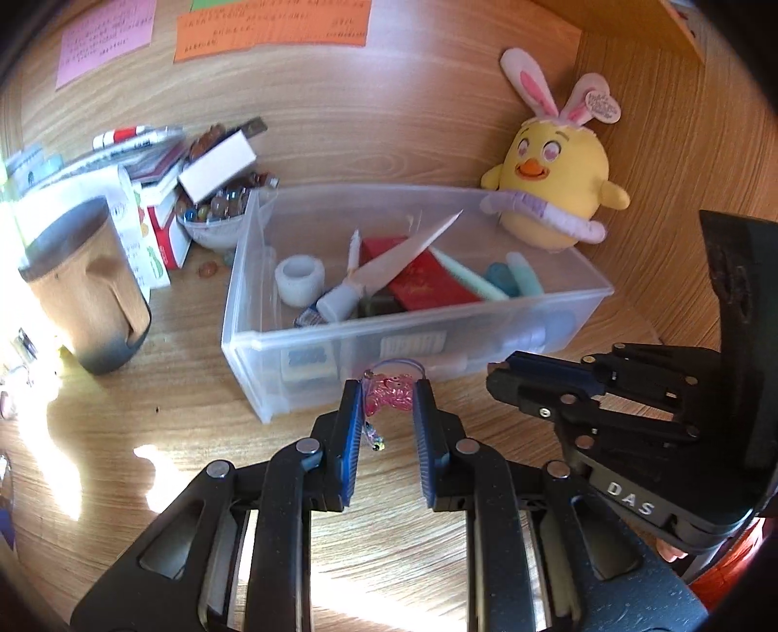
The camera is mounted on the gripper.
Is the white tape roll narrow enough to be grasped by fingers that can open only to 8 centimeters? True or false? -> True
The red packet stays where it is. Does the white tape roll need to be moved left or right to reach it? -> right
